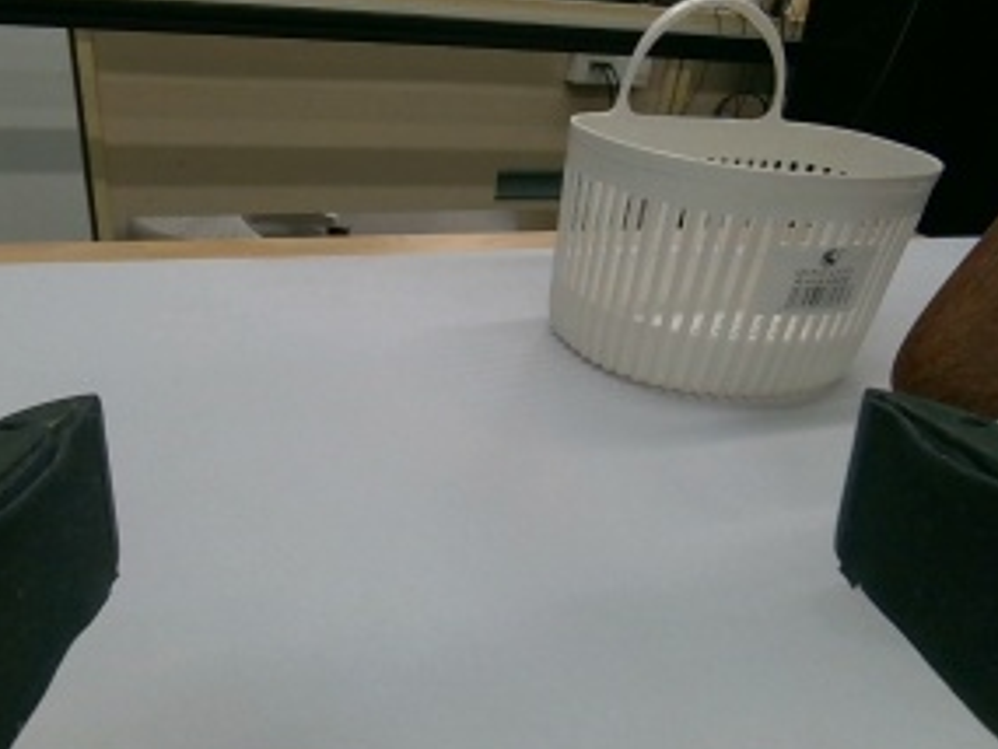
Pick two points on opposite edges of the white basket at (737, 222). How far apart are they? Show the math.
Actual size: about 14.3 cm
Opposite edges: (572, 137), (883, 282)
Size in the image = sqrt((883 - 572)^2 + (282 - 137)^2) = 343 px
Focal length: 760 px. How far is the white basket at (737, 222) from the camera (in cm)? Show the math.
Depth = focal length * actual size / size in the image = 760 * 14.3 / 343 = 31.7 cm
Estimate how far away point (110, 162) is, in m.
1.356
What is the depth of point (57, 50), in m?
1.231
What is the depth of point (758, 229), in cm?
28.9
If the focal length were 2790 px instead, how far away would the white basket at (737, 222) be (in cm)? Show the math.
Depth = focal length * actual size / size in the image = 2790 * 14.3 / 343 = 116.3 cm
